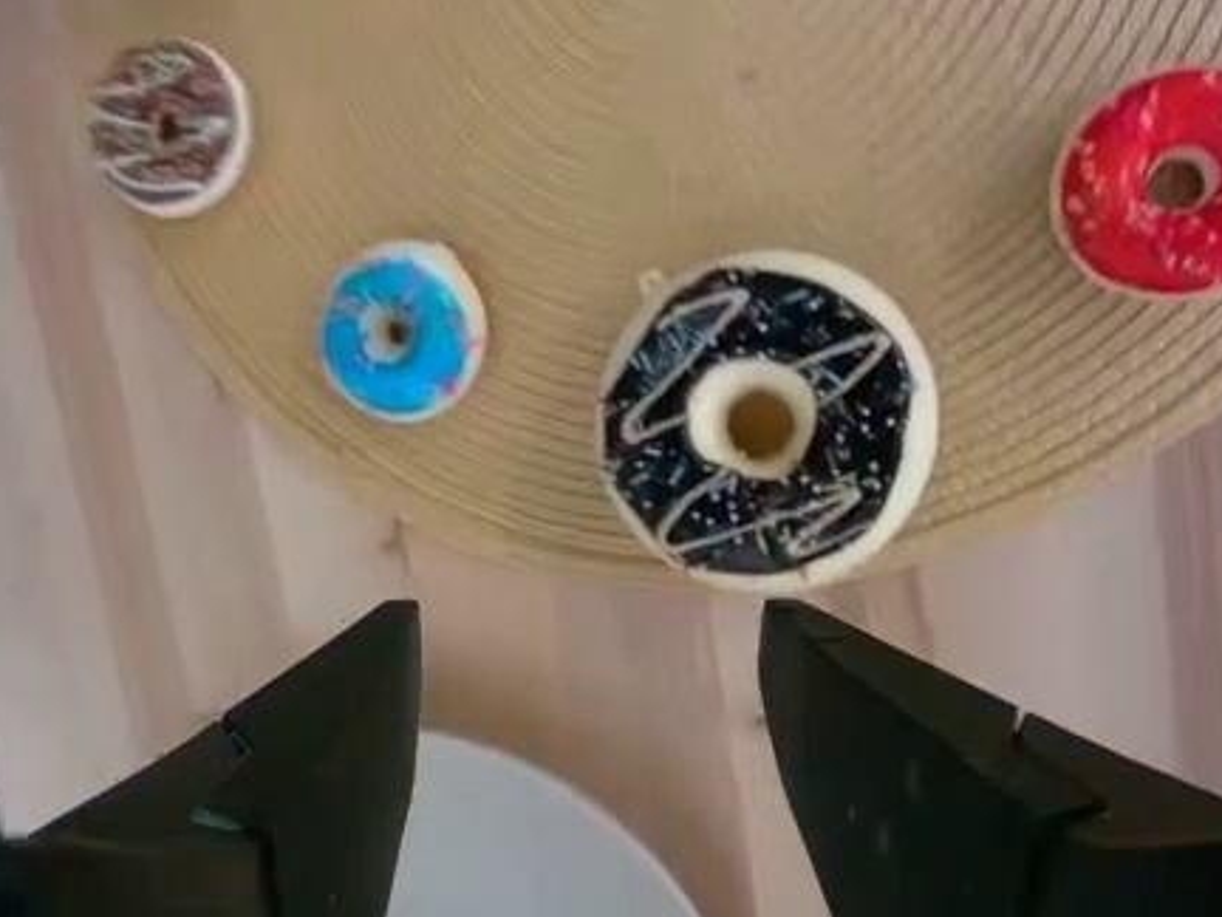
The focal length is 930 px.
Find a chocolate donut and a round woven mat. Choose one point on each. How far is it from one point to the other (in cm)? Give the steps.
Chocolate donut: pixel (770, 417), depth ≈ 22.7 cm
Round woven mat: pixel (753, 131), depth ≈ 23.4 cm
Gap across the image ≈ 7.3 cm
Depth gap = 23.4 - 22.7 = 0.7 cm
Distance = √(gap across the image² + depth gap²) = √(7.3² + 0.7²) = 7.3 cm
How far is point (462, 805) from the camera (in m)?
0.275
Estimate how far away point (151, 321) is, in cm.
29.2
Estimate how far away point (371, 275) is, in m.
0.251
